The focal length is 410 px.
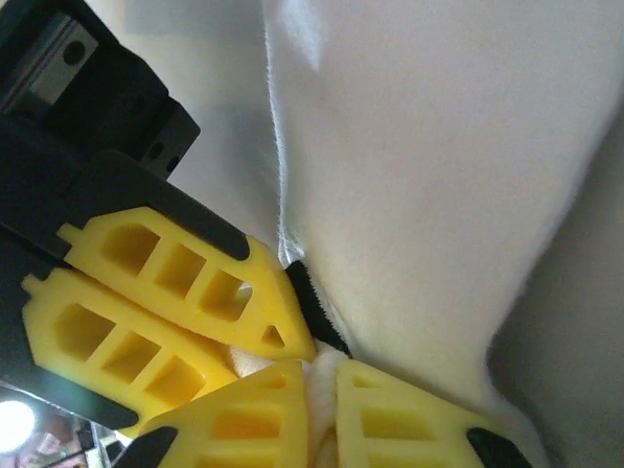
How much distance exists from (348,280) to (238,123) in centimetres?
7.7

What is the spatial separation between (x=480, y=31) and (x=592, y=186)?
3.3 cm

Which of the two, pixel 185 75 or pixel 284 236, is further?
pixel 185 75

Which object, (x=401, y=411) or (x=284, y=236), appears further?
(x=284, y=236)

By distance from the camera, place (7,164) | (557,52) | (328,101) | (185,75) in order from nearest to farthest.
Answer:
(557,52), (7,164), (328,101), (185,75)

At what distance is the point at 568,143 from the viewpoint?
64 mm

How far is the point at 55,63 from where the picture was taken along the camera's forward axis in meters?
0.098

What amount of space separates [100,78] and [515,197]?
4.31 inches

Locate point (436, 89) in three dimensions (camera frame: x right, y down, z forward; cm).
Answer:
(2.5, -2.9, 8.1)

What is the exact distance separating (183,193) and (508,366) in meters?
0.078

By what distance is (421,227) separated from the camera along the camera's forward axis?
0.289ft

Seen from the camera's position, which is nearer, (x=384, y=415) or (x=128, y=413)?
(x=384, y=415)

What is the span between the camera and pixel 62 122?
112 millimetres

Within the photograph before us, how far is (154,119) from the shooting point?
0.131 meters

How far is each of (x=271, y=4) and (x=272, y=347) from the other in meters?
0.095

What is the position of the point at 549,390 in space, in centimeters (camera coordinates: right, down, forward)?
(4.4, 2.9, 7.6)

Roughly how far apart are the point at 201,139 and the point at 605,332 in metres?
0.158

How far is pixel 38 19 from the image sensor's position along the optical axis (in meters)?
0.091

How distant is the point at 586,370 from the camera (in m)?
0.069

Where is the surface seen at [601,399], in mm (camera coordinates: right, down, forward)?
(49, 28, 68)

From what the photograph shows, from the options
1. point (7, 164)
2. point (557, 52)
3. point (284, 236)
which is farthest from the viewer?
point (284, 236)

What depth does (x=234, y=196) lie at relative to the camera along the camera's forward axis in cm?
16.3

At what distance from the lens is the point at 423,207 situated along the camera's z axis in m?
0.088
